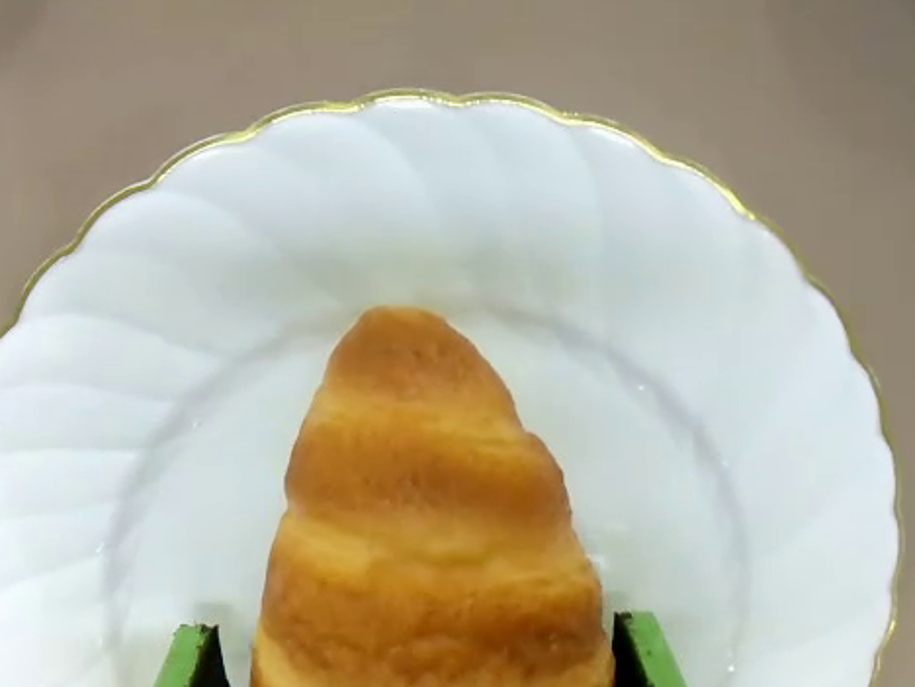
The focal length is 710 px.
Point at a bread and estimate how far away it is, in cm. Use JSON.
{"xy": [433, 605], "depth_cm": 10.8}
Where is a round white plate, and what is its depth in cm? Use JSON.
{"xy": [106, 310], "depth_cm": 13.0}
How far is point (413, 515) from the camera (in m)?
0.11
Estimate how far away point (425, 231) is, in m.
0.13
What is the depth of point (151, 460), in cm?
14.0
